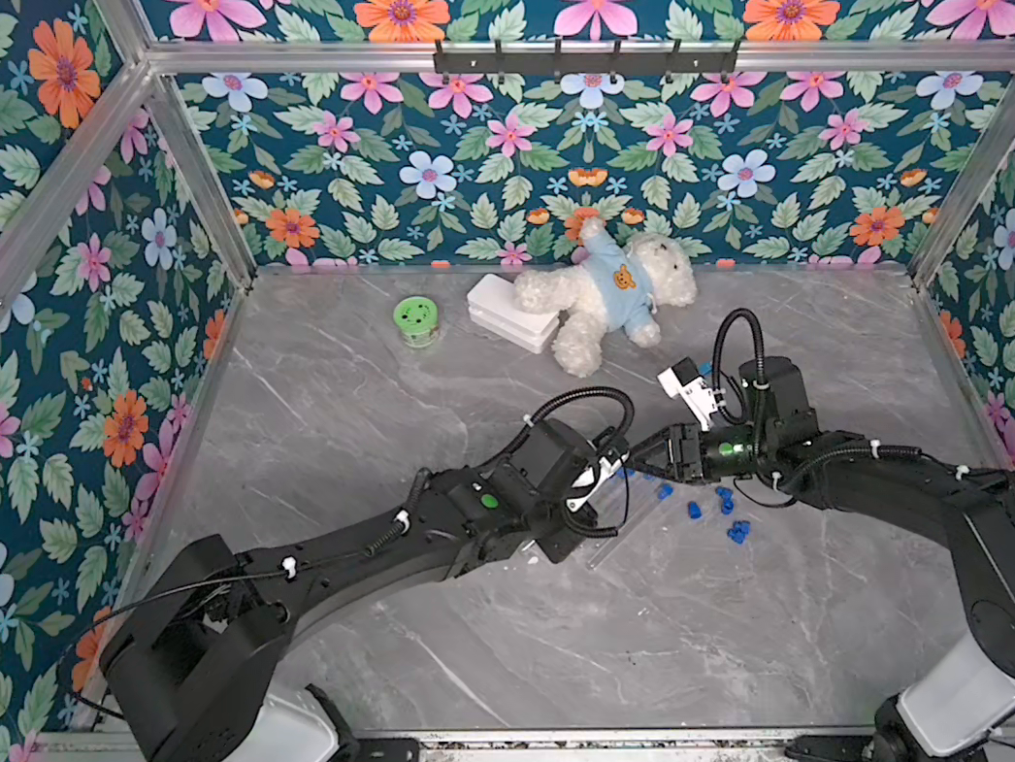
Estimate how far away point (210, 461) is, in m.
1.00
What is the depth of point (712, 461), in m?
0.80
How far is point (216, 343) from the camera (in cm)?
119.4
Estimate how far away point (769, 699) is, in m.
0.81
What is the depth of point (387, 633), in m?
0.85
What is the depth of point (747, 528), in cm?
94.0
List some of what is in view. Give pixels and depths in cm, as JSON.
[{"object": "white teddy bear blue hoodie", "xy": [610, 286], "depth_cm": 109.3}, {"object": "white box", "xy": [495, 306], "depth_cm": 111.7}, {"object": "green lidded small jar", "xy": [416, 316], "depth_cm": 110.5}]
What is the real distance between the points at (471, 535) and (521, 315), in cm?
54.2
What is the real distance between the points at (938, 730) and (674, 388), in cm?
40.9
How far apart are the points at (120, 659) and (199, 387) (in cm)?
75.4
